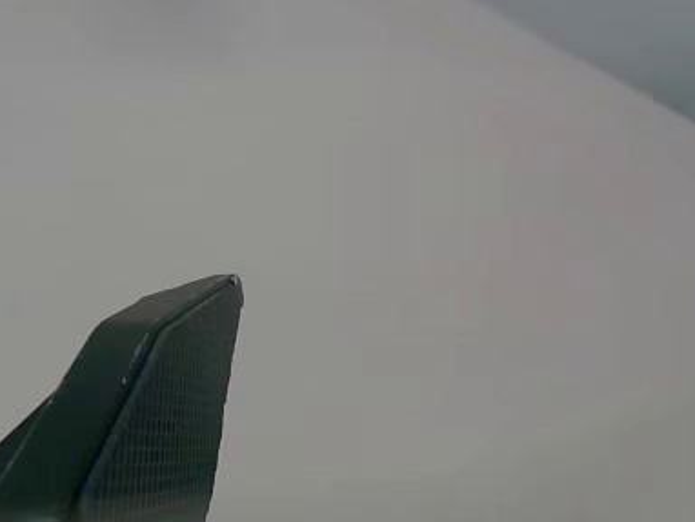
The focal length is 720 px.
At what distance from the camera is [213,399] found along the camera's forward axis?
0.091 m

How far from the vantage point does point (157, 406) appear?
0.240ft

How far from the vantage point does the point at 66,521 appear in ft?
0.196

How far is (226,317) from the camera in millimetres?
97

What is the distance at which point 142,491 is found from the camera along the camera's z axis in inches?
2.76

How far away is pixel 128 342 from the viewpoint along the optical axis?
0.244 feet

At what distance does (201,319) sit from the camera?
0.283 ft

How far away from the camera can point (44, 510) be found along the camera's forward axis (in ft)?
0.195

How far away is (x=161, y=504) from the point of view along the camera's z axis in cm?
7.4
